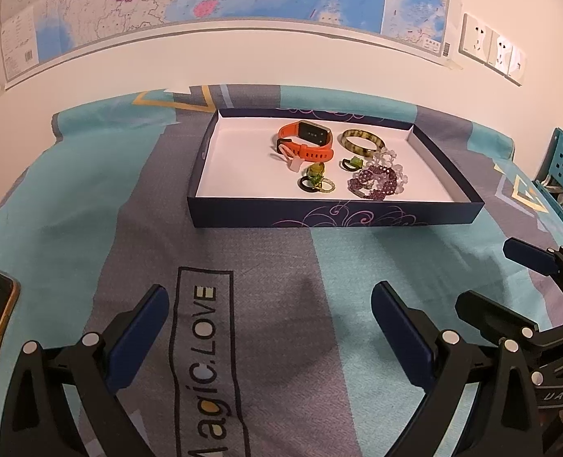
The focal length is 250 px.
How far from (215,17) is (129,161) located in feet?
0.812

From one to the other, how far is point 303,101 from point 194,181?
254 millimetres

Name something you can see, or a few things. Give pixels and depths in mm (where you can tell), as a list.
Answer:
- shallow blue box (333, 218): 202 mm
- orange watch band (306, 141)
- mottled bangle (362, 143)

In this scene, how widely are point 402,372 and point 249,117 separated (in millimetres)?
324

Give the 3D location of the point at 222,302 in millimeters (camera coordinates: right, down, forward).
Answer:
(-38, 49, 156)

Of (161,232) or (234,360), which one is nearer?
(234,360)

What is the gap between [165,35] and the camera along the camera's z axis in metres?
0.271

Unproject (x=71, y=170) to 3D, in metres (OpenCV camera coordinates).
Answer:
(-0.275, -0.072, 0.238)

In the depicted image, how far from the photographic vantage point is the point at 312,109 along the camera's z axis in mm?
367

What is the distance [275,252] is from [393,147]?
0.823ft

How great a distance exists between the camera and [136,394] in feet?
0.339

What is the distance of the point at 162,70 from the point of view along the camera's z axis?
0.312 metres

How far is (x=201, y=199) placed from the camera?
17.5 cm

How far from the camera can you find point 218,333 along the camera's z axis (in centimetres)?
14.2

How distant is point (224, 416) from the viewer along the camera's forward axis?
0.106 m

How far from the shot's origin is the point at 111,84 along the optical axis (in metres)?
0.306

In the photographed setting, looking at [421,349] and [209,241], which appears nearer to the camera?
[421,349]

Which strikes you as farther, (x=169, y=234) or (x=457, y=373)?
(x=169, y=234)
